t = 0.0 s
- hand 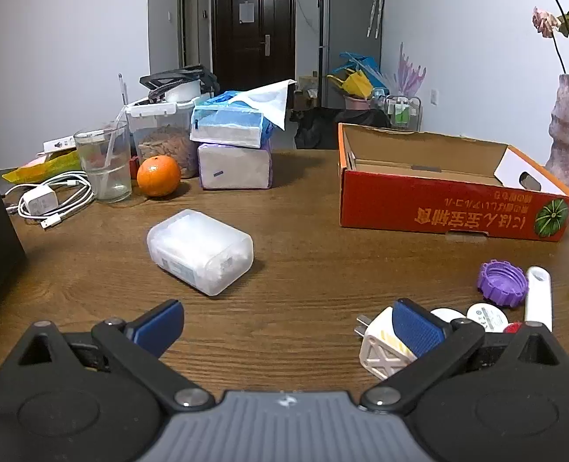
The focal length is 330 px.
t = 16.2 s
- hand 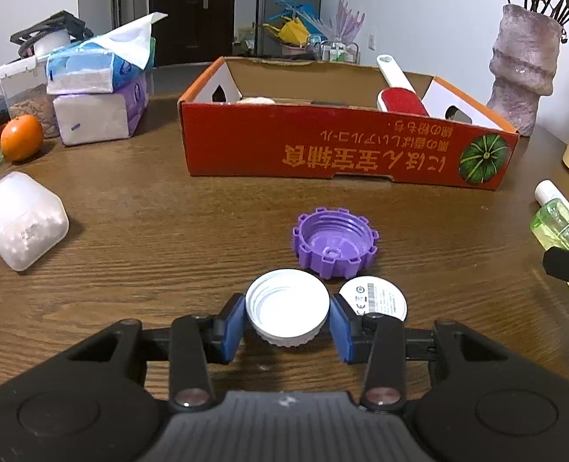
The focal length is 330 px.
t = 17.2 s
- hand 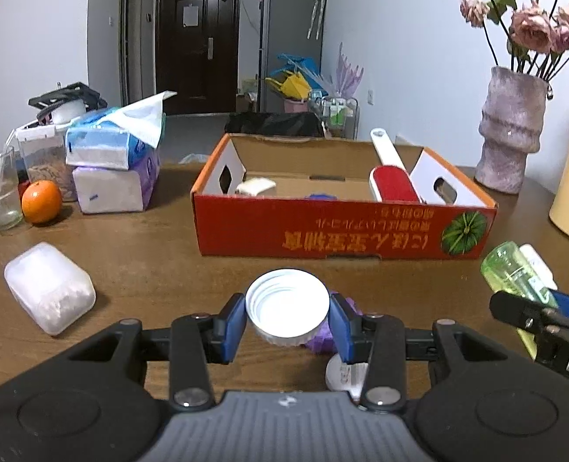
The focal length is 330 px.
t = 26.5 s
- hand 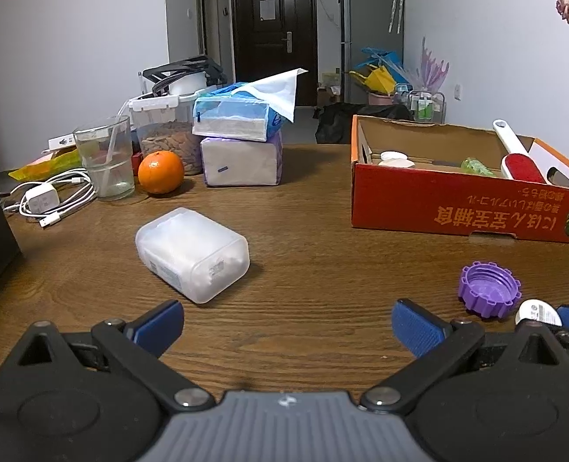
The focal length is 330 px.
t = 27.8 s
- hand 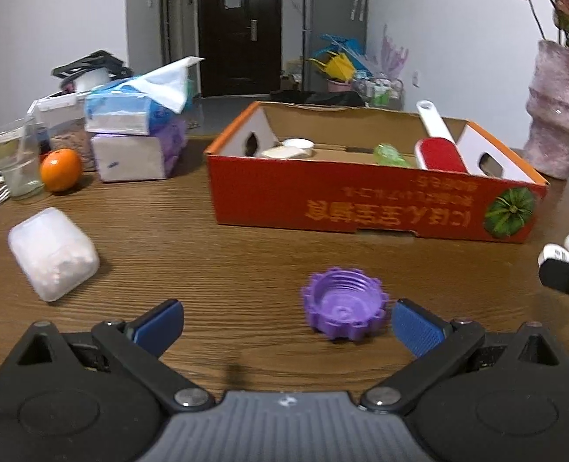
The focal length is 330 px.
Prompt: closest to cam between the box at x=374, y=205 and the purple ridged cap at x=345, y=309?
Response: the purple ridged cap

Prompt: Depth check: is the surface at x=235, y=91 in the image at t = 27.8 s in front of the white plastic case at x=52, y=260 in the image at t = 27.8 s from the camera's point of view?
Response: no

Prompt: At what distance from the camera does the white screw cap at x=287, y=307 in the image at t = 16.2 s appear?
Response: 155 mm

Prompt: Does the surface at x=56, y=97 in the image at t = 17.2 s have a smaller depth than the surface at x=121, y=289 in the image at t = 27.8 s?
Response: no

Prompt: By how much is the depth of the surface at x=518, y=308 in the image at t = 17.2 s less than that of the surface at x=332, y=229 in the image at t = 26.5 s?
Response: 185 mm

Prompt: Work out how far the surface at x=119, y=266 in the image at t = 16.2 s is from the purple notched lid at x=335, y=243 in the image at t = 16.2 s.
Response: 147 mm

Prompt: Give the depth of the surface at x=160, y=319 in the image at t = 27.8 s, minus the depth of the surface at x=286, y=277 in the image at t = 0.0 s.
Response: -187 mm

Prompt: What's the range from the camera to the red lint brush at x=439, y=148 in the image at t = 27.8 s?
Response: 344 mm

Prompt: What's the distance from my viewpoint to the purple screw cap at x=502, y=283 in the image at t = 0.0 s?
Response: 251 mm

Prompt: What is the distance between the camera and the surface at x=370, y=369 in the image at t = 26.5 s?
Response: 192 mm

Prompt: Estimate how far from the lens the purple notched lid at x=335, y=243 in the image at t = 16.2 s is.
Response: 217 mm

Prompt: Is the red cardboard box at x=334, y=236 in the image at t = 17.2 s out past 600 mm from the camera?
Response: no

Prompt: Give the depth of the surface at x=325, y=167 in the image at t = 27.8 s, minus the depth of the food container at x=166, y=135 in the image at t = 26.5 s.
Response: -186 mm

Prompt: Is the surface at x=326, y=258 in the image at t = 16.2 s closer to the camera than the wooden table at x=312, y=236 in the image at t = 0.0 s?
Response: yes

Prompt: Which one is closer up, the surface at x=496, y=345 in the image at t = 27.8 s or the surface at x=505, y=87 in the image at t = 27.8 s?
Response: the surface at x=496, y=345 in the image at t = 27.8 s

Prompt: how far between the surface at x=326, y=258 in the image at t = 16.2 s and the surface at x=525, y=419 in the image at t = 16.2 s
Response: 149 mm

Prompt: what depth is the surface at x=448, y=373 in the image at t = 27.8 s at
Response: 69 mm

